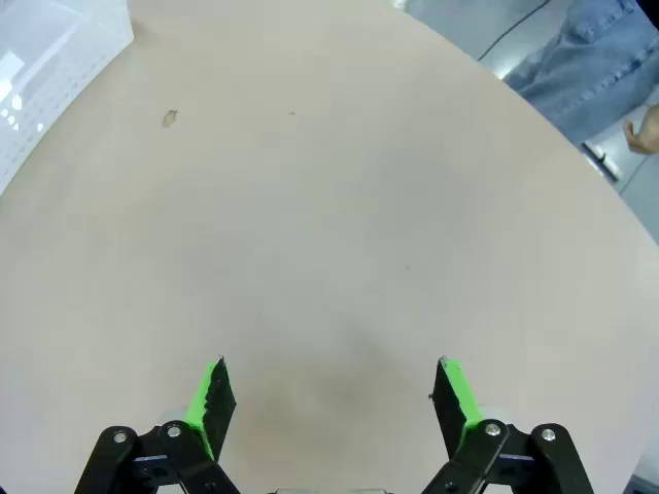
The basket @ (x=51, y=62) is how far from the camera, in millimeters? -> Approx. 193 millimeters.
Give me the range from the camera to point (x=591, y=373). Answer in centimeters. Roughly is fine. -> Approx. 28 centimeters.
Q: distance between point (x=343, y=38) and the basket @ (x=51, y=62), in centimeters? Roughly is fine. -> Approx. 25 centimeters.
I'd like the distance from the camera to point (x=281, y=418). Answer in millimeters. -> Approx. 235 millimeters.
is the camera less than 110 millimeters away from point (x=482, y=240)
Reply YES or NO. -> NO.
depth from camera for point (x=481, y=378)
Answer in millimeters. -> Approx. 260 millimeters.
